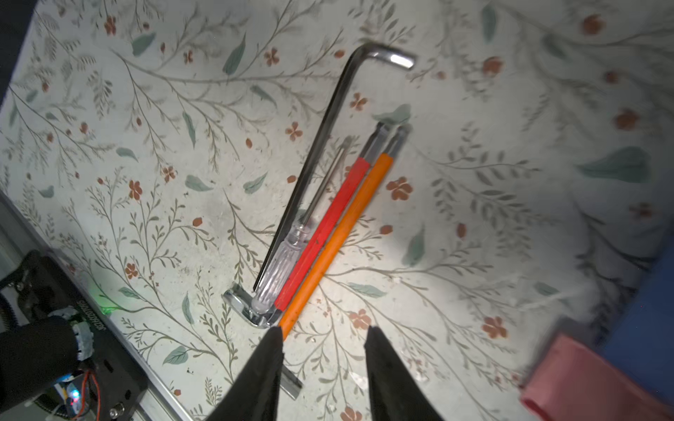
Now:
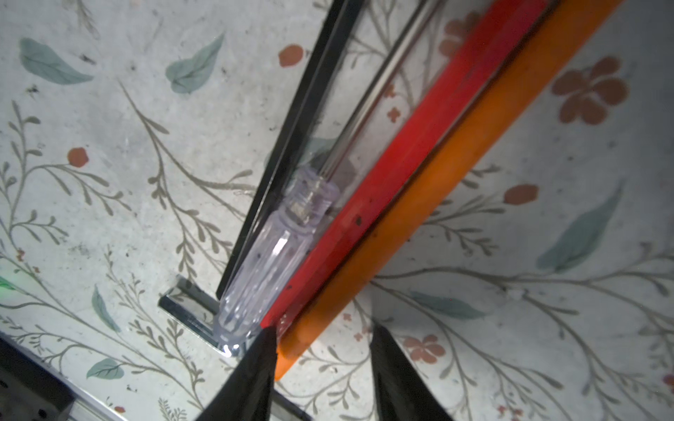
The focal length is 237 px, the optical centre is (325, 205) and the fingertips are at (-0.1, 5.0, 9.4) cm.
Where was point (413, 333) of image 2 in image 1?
[353, 309]
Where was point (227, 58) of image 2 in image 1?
[267, 180]
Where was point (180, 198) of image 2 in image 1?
[241, 239]
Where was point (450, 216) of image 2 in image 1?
[359, 241]
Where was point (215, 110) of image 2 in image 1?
[261, 199]
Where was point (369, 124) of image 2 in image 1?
[321, 202]
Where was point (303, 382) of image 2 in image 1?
[296, 352]
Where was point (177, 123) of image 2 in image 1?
[244, 205]
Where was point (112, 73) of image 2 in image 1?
[221, 186]
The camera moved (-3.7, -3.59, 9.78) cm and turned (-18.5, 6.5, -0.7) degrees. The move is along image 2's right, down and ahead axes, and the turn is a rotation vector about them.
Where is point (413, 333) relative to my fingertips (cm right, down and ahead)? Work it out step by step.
In image 1: (353, 309)
Lens distortion: small
With the camera's turn undone = (353, 309) rotated by (18.5, -6.5, 0.7) degrees = (324, 226)
Parallax in y = 226 - 333 = -107 px
Pixels from centre = 226 - 205 = 21 px
Depth = (focal length * move down - pixels from centre * move ahead) / parallax = (237 * (-3.59) - 21 * 9.78) / (-107) = (-850.83 - 205.38) / (-107) = -1056.21 / (-107) = 9.9 cm
Right of the camera: about 3.7 cm
Down from the camera: about 5.0 cm
Offset = (right, down, depth) - fingertips = (3.7, 5.0, 9.9) - (-0.1, 5.0, 9.4) = (3.8, 0.0, 0.5) cm
Between the fingers? maybe
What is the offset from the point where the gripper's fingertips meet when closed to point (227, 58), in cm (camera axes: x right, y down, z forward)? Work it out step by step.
In image 1: (267, 180)
Lens distortion: small, but non-square pixels can throw off triangulation
Estimated depth: about 7.8 cm
Right of the camera: about -3.2 cm
Down from the camera: about -4.5 cm
Offset = (right, down, depth) - fingertips = (-3.2, -4.5, 7.8) - (-0.1, 5.0, 9.4) = (-3.1, -9.5, -1.6) cm
Between the fingers? no
